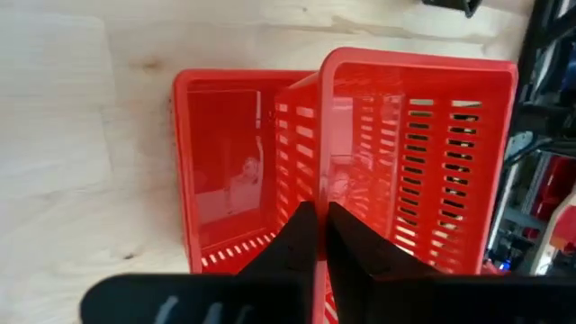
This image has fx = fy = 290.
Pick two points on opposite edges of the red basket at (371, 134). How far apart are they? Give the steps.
Physical size: about 16.4 cm
Opposite edges: (178, 161), (500, 161)
Apparent size = 500 - 178 = 322 px
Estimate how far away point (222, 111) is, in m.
0.201
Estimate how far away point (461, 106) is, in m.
0.158
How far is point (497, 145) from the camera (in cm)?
14.7
